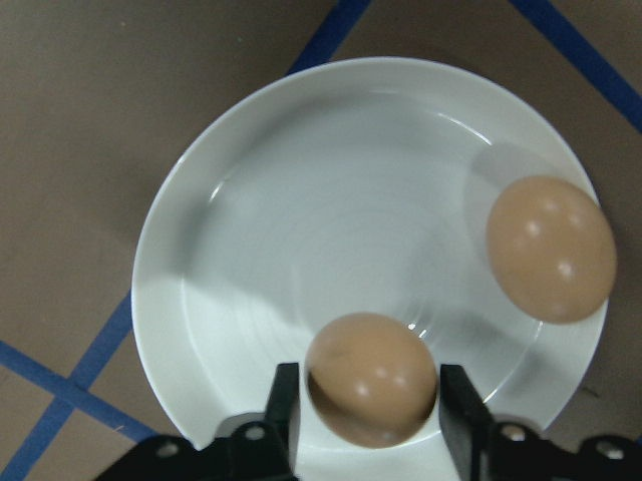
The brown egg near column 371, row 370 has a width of 40 millimetres.
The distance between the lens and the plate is 183 millimetres.
